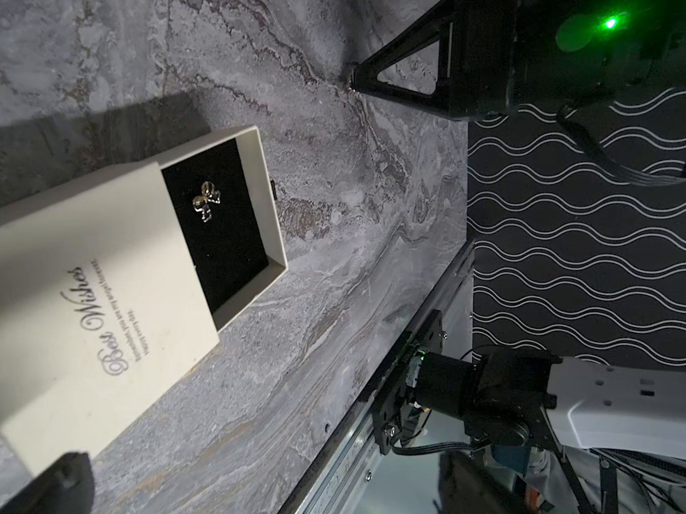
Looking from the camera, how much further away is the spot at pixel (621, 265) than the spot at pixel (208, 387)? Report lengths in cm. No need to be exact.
42 centimeters
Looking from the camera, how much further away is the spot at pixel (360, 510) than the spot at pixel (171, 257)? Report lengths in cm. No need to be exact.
28 centimeters
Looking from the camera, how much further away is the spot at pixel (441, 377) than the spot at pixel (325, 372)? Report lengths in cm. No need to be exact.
14 centimeters
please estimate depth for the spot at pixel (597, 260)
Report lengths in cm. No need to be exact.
63 centimeters
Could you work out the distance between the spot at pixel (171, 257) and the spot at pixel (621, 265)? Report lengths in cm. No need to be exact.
67 centimeters
